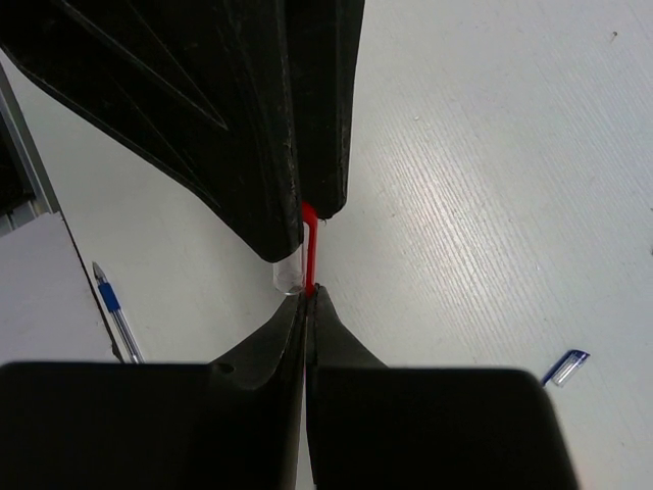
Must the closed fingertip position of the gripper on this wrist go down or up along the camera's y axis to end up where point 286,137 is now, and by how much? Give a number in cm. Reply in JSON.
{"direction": "up", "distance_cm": 4.1}

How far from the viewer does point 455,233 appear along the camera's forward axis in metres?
0.35

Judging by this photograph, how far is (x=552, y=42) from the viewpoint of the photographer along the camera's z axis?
13.55 inches

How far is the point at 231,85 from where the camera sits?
0.250 ft

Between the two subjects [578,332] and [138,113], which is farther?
[578,332]

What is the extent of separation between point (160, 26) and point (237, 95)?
2.0cm

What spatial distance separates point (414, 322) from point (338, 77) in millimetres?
283

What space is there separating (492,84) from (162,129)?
13.24 inches

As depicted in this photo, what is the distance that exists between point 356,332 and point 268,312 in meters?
0.08

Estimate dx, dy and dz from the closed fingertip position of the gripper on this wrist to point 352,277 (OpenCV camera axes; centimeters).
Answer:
(2.9, 0.7, 21.0)

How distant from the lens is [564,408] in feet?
1.08

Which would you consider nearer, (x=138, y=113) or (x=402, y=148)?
(x=138, y=113)

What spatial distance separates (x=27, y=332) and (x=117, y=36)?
0.43 meters

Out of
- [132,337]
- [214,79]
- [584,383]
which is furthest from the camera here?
[132,337]

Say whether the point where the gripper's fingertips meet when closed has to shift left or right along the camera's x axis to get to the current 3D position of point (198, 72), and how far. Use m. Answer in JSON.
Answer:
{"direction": "left", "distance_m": 0.019}

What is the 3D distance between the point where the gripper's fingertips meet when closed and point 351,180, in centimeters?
23.1

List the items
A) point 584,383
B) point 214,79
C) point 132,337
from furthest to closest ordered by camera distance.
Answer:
point 132,337 → point 584,383 → point 214,79

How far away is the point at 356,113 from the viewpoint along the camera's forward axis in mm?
366

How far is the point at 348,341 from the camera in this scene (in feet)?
0.30

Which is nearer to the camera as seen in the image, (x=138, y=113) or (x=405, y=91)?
(x=138, y=113)

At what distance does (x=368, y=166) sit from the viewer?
0.36 m

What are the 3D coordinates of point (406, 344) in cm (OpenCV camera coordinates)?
(7.0, 8.2, 35.0)

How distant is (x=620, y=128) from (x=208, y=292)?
0.39 m

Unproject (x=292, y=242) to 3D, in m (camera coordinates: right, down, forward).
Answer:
(-0.009, -0.002, 0.101)

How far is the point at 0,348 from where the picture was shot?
401mm

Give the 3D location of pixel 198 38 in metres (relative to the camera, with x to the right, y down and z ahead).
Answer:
(-0.024, -0.039, 0.074)

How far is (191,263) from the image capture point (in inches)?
14.97
